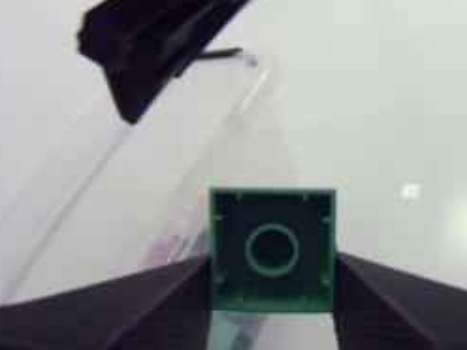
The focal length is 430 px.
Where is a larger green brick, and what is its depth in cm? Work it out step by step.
Pixel: (270, 222)
Edge pixels: (211, 250), (334, 250)
Size in pixels = 334 - 211 = 123 px
Actual size: about 3.1 cm
Depth = focal length * actual size / size in pixels = 430 * 3.1 / 123 = 10.8 cm
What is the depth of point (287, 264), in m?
0.101
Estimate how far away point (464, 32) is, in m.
0.514
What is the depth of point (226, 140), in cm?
24.3
